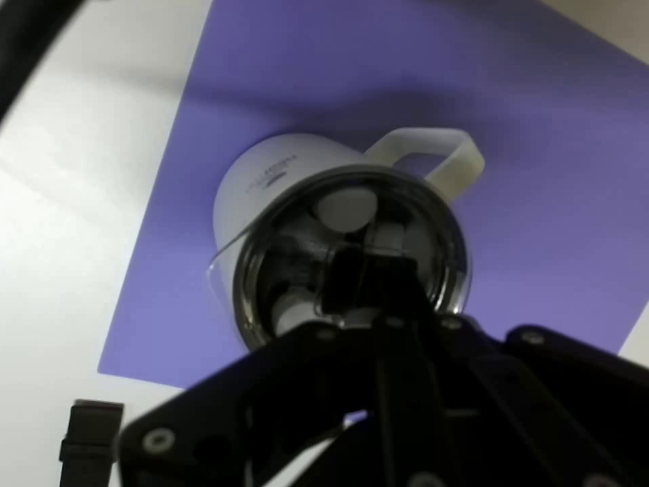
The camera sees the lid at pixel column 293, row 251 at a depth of 17.3 centimetres.
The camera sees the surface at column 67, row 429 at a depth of 26.4 centimetres.
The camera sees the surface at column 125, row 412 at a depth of 27.1 centimetres.
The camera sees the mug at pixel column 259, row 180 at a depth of 19.2 centimetres.
